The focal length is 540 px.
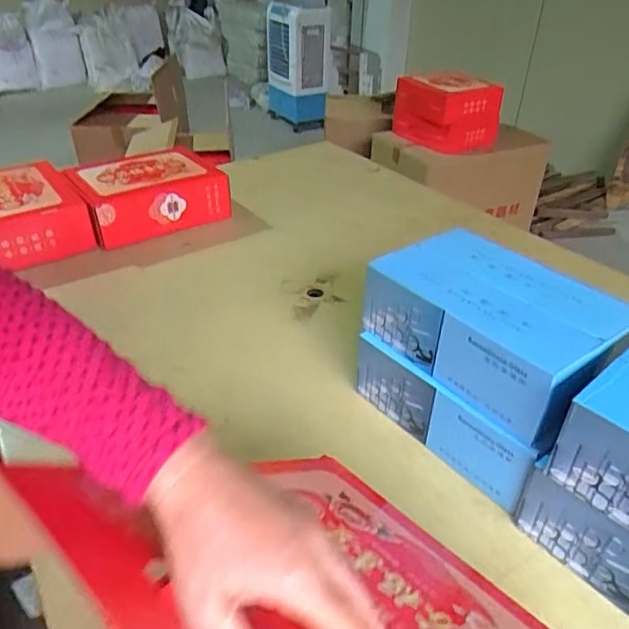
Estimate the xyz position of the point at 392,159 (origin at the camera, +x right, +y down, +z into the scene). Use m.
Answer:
(0.291, -0.581, 2.049)

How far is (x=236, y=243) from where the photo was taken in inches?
49.58

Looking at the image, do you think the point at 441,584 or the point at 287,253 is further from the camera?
the point at 287,253

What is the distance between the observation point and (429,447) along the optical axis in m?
0.762

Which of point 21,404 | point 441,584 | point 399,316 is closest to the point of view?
point 21,404

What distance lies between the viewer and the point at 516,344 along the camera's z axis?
23.78 inches

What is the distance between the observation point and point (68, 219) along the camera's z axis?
3.777 feet

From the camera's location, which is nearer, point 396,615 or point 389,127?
point 396,615

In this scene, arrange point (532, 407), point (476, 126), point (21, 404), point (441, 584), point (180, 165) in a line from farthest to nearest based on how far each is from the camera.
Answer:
1. point (476, 126)
2. point (180, 165)
3. point (532, 407)
4. point (441, 584)
5. point (21, 404)

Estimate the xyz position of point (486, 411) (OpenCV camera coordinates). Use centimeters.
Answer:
(20.9, 11.9, 66.0)

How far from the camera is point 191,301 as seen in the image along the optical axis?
1106mm

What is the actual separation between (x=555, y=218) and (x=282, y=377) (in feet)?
7.123

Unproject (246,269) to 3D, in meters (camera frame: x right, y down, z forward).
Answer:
(-0.149, -0.099, 1.182)

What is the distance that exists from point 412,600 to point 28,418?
30.0 centimetres

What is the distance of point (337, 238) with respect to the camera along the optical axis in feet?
4.293

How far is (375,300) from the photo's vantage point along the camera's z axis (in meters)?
0.757

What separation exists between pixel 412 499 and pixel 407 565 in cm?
25.5

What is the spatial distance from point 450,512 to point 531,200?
1.753 meters

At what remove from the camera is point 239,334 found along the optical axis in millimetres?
1035

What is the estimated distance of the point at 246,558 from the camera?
0.282 meters

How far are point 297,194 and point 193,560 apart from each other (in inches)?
48.98

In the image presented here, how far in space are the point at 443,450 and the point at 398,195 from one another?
831mm

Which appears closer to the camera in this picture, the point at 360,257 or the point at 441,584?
the point at 441,584
